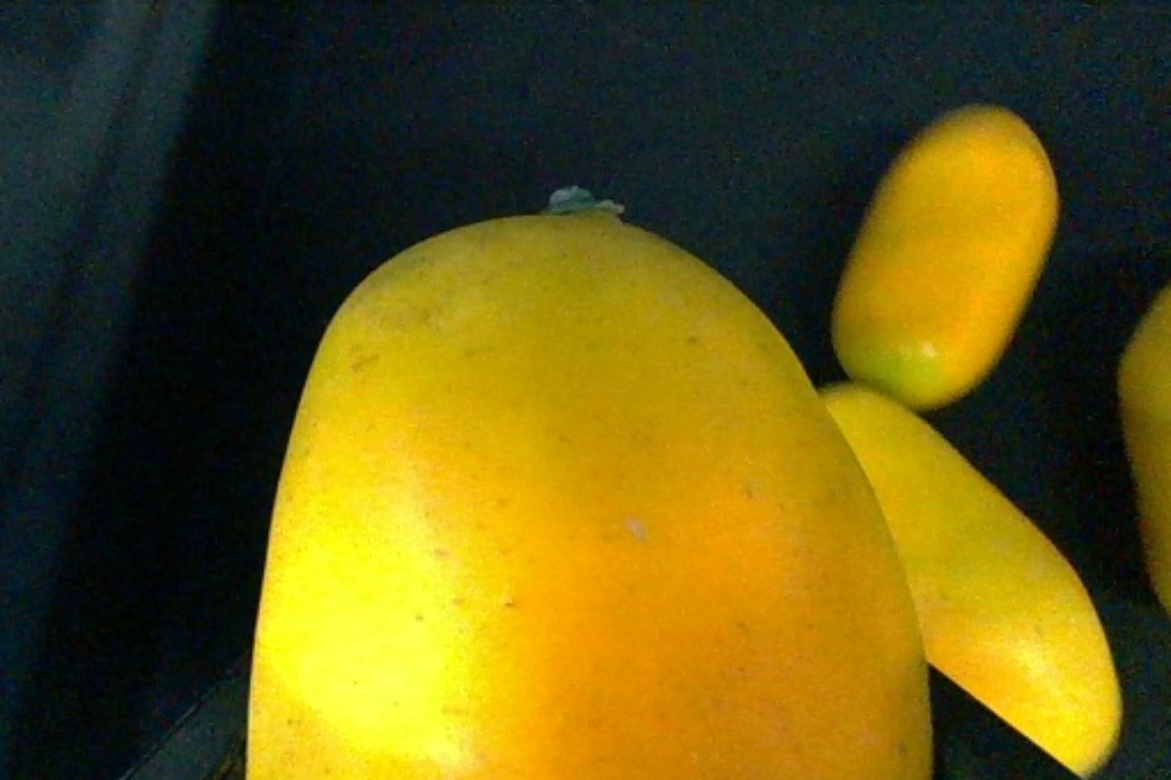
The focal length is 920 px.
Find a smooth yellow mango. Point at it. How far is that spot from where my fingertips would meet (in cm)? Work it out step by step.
Where the fingertips would meet: at (546, 649), depth ≈ 10.0 cm
Smooth yellow mango: at (588, 618), depth ≈ 6.4 cm
Ahead = object depth - fingertip depth = 6.4 - 10.0 = -3.6 cm
Right of the fingertips ≈ 0.0 cm
Down from the fingertips ≈ -1.0 cm
Total distance = √(ahead² + right² + down²) = √((-3.6)² + 0.0² + (-1.0)²) = 3.7 cm
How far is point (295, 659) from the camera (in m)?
0.07
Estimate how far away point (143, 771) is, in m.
0.07
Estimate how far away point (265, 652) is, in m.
0.07
